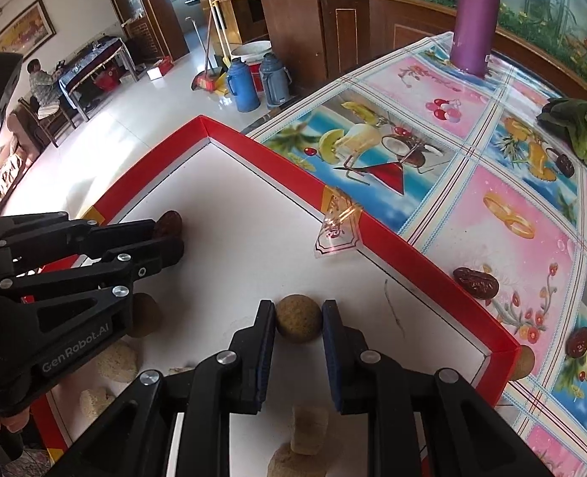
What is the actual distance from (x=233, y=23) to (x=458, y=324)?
2.069m

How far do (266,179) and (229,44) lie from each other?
6.580ft

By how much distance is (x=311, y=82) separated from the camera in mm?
1347

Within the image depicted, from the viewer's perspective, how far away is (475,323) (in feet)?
0.330

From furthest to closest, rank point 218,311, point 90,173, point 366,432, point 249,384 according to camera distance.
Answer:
point 90,173, point 218,311, point 366,432, point 249,384

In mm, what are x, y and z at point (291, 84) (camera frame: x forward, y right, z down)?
(1455, -16, -983)

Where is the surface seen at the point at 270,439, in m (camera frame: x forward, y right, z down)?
(0.098, -0.012, 0.097)

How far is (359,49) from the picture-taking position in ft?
3.501

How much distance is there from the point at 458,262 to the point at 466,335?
50mm

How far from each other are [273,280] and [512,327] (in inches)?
6.10

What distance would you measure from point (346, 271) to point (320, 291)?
0.018m

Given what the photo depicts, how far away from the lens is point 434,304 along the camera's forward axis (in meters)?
0.119

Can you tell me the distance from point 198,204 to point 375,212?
120mm

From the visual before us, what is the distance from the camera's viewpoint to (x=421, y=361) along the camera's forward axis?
10.9 cm

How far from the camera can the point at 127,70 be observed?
8.538ft

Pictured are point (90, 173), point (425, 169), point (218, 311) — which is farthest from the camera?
point (90, 173)

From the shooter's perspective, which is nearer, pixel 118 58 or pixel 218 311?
pixel 218 311

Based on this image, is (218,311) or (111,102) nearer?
(218,311)

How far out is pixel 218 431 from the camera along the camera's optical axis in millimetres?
46

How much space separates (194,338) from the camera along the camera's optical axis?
0.416ft

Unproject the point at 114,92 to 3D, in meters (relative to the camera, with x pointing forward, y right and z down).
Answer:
(2.497, -2.457, -1.992)

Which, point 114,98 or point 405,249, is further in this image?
point 114,98

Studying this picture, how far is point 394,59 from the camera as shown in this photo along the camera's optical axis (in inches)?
10.09
